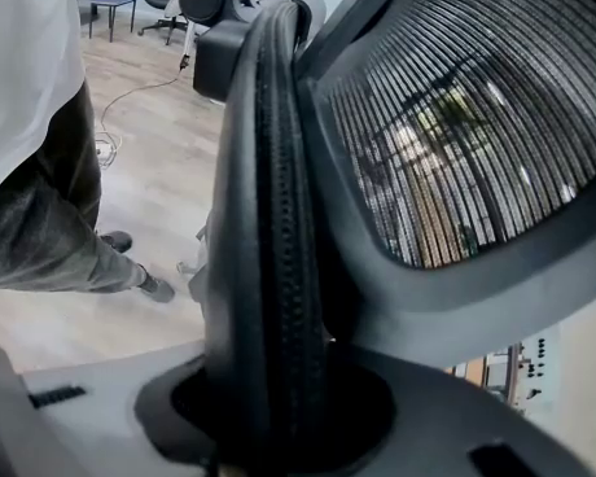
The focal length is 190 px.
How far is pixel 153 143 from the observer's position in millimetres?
956

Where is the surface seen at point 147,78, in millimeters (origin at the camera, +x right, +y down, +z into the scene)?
(-1150, -1285, 1004)

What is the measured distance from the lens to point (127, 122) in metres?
0.878

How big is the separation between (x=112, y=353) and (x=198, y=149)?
4.161 feet

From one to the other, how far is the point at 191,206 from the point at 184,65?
4.639 feet

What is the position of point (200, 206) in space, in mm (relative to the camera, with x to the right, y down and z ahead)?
(-563, -186, 1036)

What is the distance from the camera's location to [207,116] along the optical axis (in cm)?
123.7

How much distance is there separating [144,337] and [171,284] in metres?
0.293

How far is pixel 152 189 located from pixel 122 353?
0.863 metres

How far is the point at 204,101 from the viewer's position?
1255 millimetres

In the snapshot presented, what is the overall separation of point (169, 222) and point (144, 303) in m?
0.443

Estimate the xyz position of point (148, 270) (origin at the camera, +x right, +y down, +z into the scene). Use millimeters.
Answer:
(-730, 159, 792)

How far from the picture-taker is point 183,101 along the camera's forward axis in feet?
3.755

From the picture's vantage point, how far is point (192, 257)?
0.940 meters

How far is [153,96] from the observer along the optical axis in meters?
1.013

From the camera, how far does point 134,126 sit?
2.953ft

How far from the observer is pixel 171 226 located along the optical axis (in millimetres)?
917
